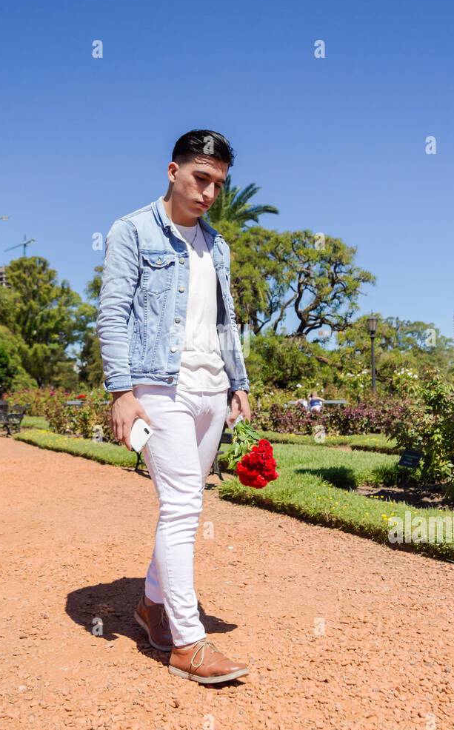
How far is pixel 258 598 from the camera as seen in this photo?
3625 millimetres

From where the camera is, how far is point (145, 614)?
2916 millimetres

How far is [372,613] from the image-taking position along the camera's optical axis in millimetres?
3429

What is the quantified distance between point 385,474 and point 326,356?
21.0 m

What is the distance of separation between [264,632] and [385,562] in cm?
163

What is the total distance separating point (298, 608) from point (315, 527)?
6.75ft

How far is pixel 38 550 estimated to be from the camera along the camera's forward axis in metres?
4.54

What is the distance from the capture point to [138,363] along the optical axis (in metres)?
2.57

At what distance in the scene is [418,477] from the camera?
7.10 m

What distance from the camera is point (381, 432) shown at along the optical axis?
14.5 m

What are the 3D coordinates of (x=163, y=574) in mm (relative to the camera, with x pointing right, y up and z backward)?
(-241, -791, -2493)

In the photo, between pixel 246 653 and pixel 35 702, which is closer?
pixel 35 702

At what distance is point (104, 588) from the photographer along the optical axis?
3743 millimetres

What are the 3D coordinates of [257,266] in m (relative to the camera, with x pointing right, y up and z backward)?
(1.33, 4.31, -29.23)

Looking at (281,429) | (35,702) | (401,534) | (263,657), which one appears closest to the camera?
(35,702)

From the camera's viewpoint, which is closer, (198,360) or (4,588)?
(198,360)

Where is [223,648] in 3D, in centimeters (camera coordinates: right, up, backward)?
(-2, -124, -289)

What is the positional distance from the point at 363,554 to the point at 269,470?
73.8 inches

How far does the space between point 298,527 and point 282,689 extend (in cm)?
296

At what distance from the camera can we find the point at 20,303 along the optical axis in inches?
1738

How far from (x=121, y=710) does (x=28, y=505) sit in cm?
422

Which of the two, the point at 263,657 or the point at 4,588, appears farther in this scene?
the point at 4,588

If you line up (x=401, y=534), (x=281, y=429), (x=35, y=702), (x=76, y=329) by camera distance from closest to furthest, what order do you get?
(x=35, y=702) < (x=401, y=534) < (x=281, y=429) < (x=76, y=329)
